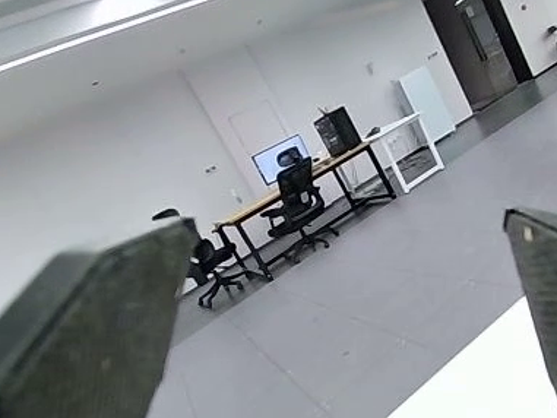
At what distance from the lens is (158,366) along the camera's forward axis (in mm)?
85

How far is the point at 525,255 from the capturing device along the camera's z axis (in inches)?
3.35

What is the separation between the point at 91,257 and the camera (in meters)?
0.070

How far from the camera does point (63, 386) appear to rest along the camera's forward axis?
0.201 ft

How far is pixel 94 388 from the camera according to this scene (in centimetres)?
6.7

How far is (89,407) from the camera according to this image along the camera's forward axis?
0.066 metres
